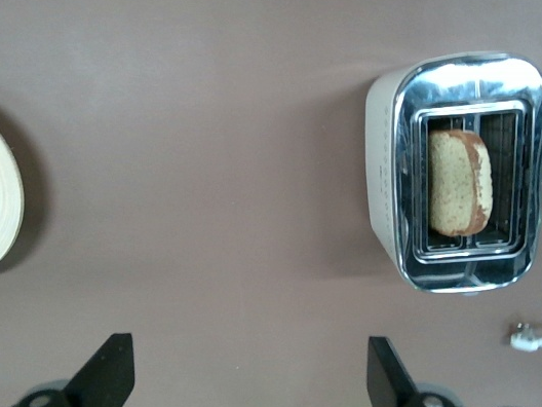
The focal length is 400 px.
Operator: Which object lies further away from the lens, the spot at pixel (447, 227) or the spot at pixel (55, 349)?
Robot: The spot at pixel (55, 349)
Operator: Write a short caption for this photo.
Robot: A slice of bread rests in a chrome-topped toaster below a robot gripper.
Operator: If I'm looking through this camera, how far away is the toaster at (463, 85)? Measure in cm.
Robot: 37.4 cm
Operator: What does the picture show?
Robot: It shows a view from above of a toaster holding a slice of bread on a plain surface, with two dark gripper fingers at the bottom edge.
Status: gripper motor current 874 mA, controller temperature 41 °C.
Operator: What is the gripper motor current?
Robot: The gripper motor current is 874 mA.
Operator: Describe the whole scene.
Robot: A white and chrome toaster with a slice of bread in its slot sits on the right side of a plain greyish surface, seen from above. The edge of a round white object shows at the left, and a small white and shiny item is at the right edge. Two dark gripper fingers reach in from the bottom.
